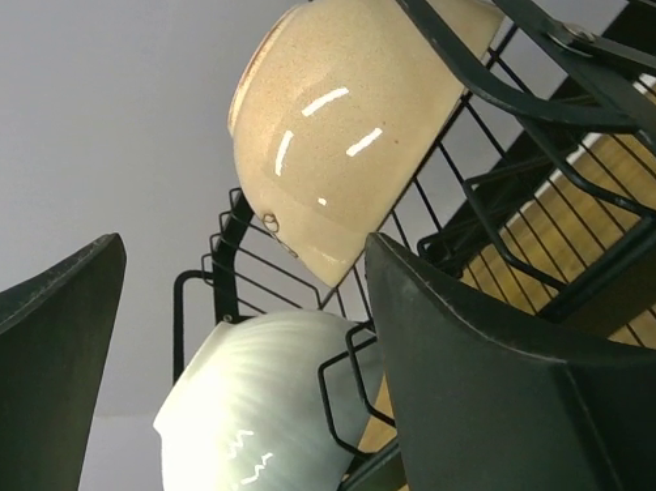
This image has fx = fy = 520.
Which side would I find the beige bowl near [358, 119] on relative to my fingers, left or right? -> Right
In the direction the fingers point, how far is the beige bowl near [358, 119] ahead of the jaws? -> Roughly 25 millimetres
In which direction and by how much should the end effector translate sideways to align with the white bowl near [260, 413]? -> Right by 5 millimetres
